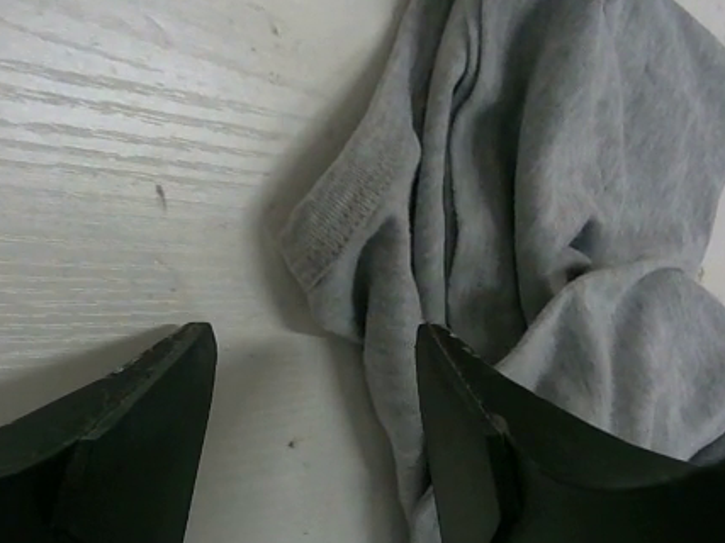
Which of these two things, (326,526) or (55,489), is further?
(326,526)

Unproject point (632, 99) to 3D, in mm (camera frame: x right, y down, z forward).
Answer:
(107, -68, 265)

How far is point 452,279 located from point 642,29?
13.9 cm

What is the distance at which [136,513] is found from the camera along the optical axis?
0.315ft

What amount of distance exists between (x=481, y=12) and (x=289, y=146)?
64 millimetres

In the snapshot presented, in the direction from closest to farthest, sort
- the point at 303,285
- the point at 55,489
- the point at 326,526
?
the point at 55,489
the point at 303,285
the point at 326,526

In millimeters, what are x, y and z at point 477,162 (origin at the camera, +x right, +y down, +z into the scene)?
(34, -32, 195)

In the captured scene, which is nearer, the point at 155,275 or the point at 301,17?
the point at 155,275

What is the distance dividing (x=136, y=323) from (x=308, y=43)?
81 mm

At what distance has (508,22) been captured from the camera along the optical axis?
7.10 inches

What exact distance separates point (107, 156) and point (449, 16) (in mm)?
105

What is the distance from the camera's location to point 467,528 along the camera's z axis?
0.318 ft

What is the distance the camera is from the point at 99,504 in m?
0.082

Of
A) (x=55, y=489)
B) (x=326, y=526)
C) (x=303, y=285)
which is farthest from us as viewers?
(x=326, y=526)

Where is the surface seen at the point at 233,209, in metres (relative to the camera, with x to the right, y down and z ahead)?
(-0.031, -0.015, 0.155)

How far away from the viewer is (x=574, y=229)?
0.668ft

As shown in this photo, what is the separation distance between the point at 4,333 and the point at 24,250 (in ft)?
0.054

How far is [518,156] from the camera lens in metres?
0.190

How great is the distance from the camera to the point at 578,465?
0.070m

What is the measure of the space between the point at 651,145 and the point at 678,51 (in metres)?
0.039

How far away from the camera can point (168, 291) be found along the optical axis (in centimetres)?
14.5

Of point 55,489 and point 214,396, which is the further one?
point 214,396

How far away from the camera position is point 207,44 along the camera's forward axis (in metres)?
0.147
